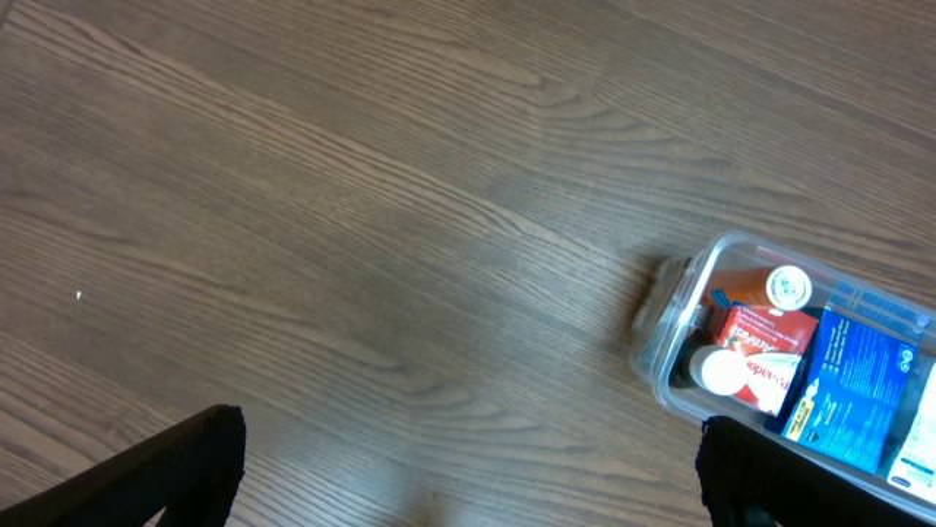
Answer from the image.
1. So is the white cap at (720, 372) left of the fingers, or right of them?
Right
2. How much further along its pointing direction must the tool tip go to reach the level of the white cap at (720, 372)?
~17.4 centimeters
